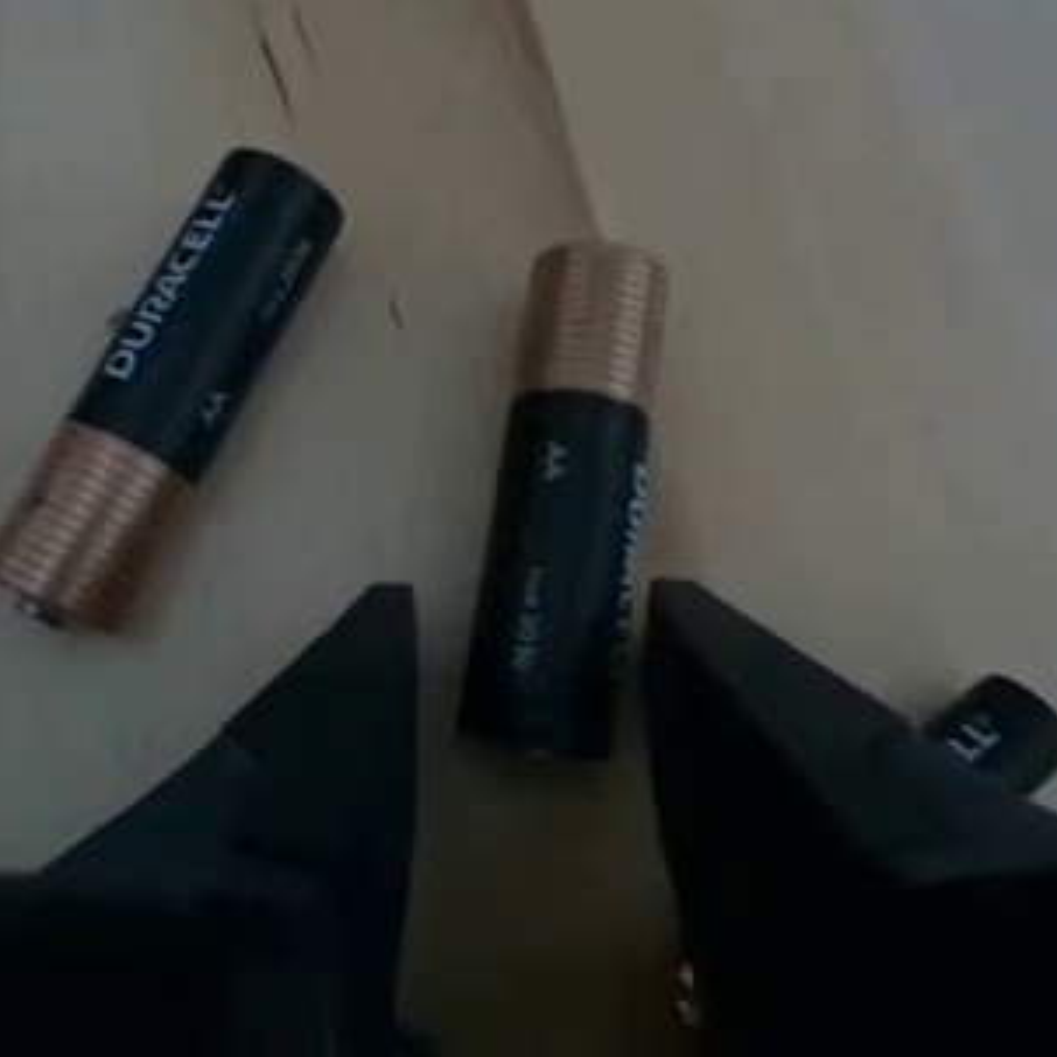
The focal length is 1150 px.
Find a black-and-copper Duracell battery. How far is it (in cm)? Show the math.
Pixel: (225, 288)
Edge pixels: (38, 613), (291, 165)
Size in the image = sqrt((291 - 38)^2 + (613 - 165)^2) = 515 px
True size ≈ 4.8 cm
Distance from the camera = focal length * true size / size in the image = 1150 * 4.8 / 515 = 10.7 cm
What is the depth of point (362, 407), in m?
0.118
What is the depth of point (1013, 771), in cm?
10.4
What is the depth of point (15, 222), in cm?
12.2
